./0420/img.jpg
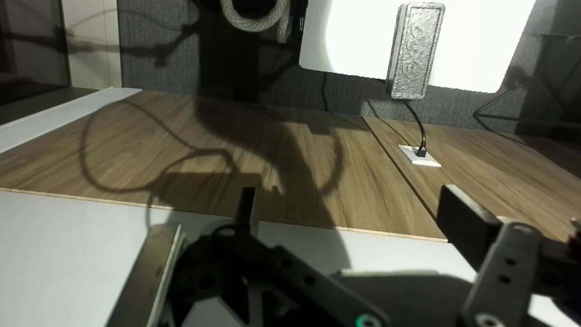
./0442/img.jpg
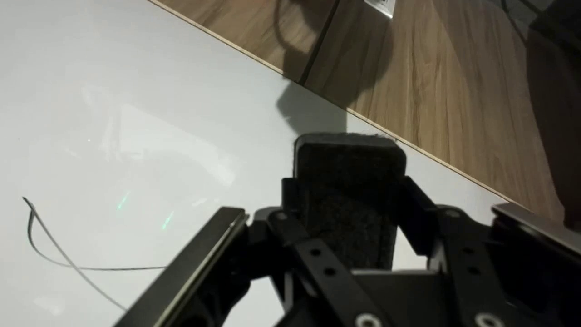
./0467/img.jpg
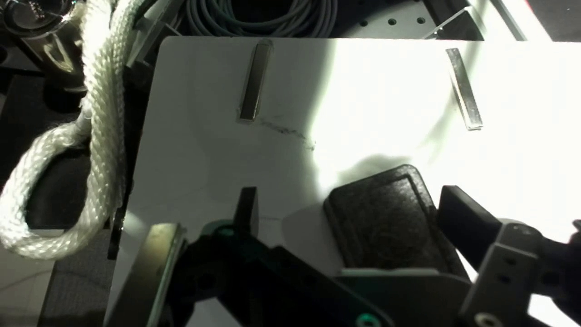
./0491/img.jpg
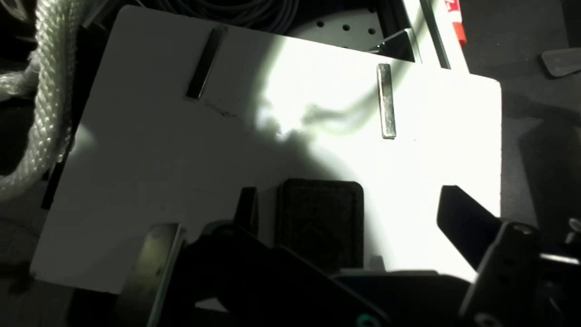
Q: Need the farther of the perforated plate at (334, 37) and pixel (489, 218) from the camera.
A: perforated plate at (334, 37)
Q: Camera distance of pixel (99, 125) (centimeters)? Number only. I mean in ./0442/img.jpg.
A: 49.4
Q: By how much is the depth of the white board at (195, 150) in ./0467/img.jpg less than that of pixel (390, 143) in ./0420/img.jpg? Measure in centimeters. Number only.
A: 91.8
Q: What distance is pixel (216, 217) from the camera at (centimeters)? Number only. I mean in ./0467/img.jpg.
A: 20.2
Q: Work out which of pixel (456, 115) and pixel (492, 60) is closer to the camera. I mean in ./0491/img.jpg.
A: pixel (456, 115)
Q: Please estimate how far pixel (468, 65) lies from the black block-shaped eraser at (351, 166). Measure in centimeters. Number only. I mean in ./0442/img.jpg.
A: 83.2
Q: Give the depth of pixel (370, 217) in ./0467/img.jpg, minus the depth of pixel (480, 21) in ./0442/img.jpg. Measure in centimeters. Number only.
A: -83.9
